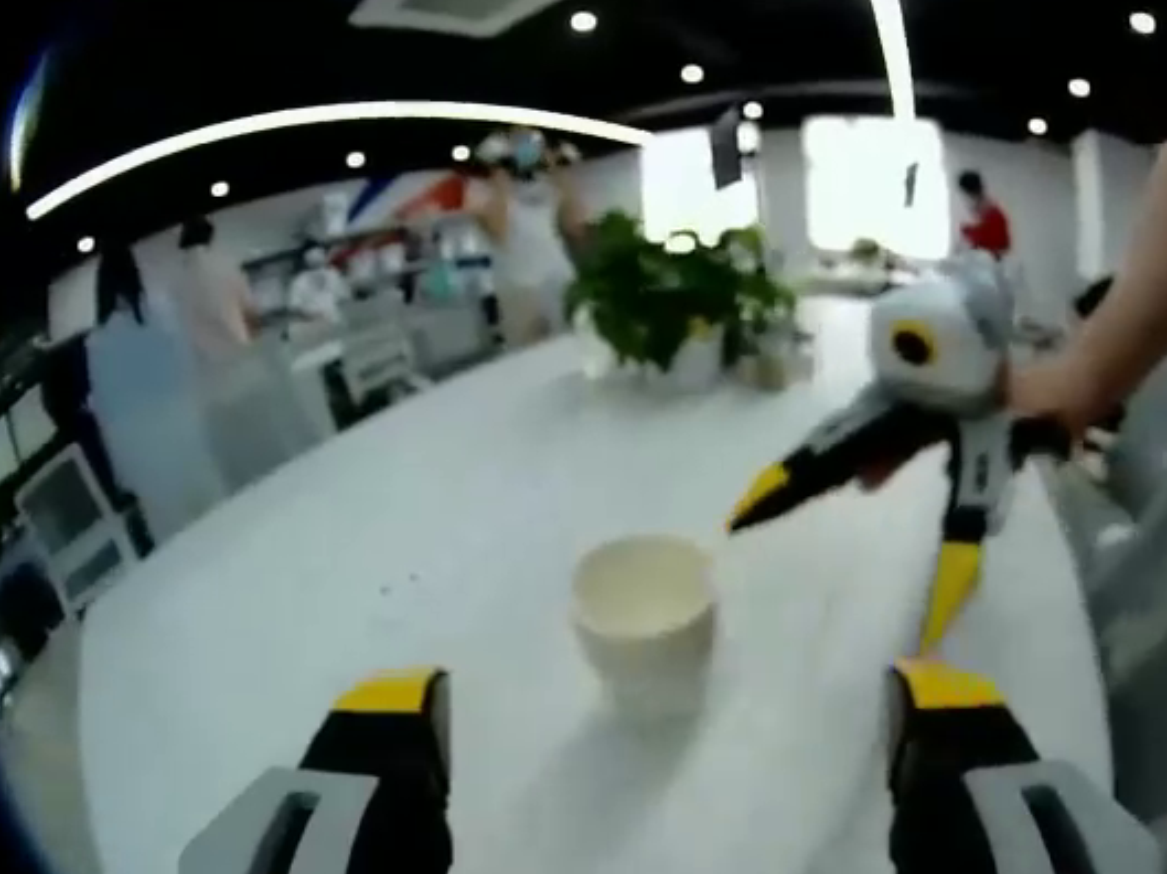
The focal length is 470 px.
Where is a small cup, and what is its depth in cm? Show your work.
Location: (643, 592)
Endpoints: (576, 627), (713, 627)
Apparent span = 713 - 576 = 137 px
Actual span ≈ 6.2 cm
Distance from the camera = focal length · actual span / apparent span = 470 · 6.2 / 137 = 21.3 cm
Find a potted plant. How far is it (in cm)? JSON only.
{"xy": [682, 305], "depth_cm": 67.8}
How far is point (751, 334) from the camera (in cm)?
75.5
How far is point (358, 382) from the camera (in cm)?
225.5
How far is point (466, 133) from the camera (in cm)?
436.7
